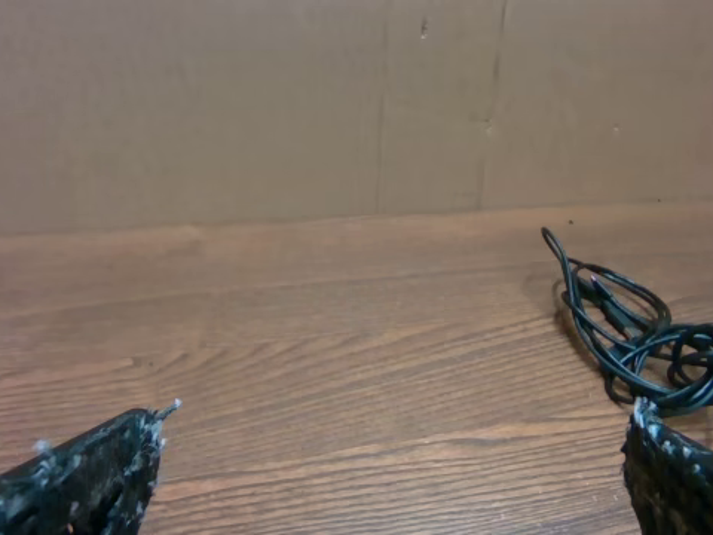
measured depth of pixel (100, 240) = 570 mm
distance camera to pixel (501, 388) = 353 mm
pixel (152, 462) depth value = 98 mm
